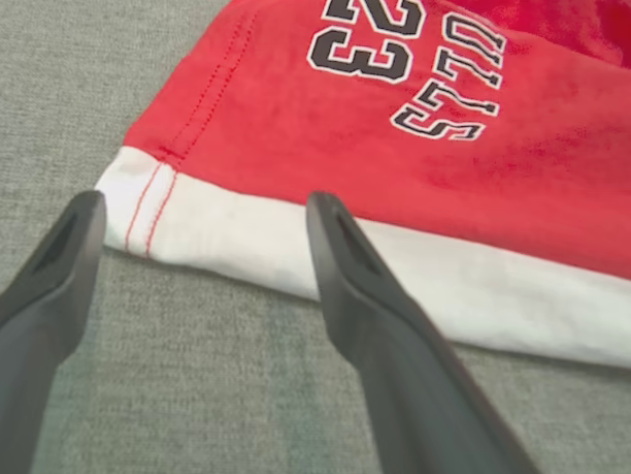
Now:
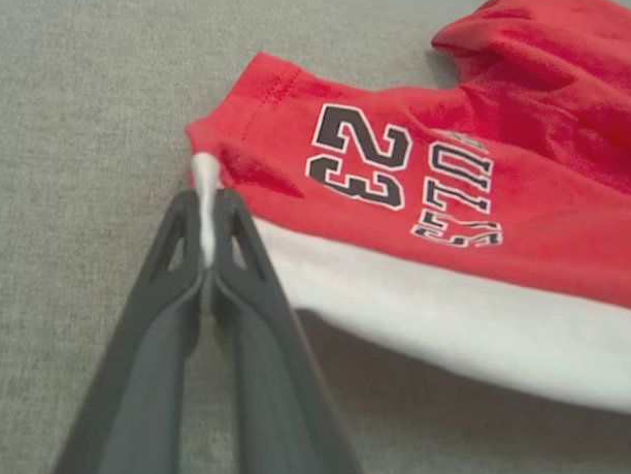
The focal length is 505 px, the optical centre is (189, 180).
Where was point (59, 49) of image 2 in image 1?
out of view
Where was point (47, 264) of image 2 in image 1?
[95, 141]
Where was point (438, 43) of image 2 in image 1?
out of view
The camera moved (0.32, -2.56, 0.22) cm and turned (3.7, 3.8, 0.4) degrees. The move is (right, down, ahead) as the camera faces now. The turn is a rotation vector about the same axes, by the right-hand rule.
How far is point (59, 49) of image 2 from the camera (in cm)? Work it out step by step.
In image 1: out of view, so can't triangulate
Depth ≈ 21.7 cm
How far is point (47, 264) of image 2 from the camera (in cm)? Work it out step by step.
In image 1: (95, 141)
Lens distortion: small
Corrected for the turn = (95, 141) rotated by (-3.7, -3.8, -0.4) degrees = (60, 174)
Parallax in y = 174 − 264 = -90 px
Pixels from centre = 174 − 180 = -6 px
Depth = (focal length × move down − pixels from centre × move ahead) / parallax = (505 × (-2.56) − (-6) × 0.22) / (-90) = (-1292.8 − (-1.32)) / (-90) = -1291.48 / (-90) = 14.3 cm
